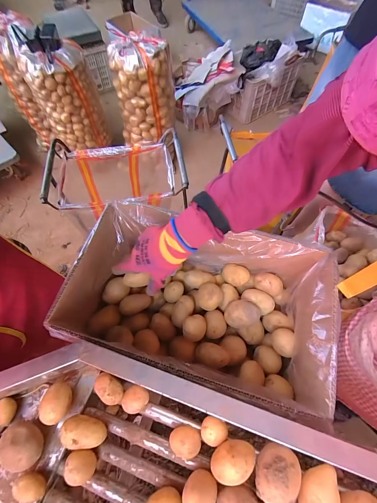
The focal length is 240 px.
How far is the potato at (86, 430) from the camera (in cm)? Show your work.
Edge pixels: (59, 433), (107, 433)
True span ≈ 6.1 cm
Span in the image = 107 - 59 = 48 px
Depth = focal length · true span / span in the image = 240 · 6.1 / 48 = 30.5 cm
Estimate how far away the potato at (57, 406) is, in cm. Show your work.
Edge pixels: (66, 382), (44, 425)
True span ≈ 6.5 cm
Span in the image = √((66 - 44)² + (425 - 382)²) = 48 px
Depth = focal length · true span / span in the image = 240 · 6.5 / 48 = 32.5 cm
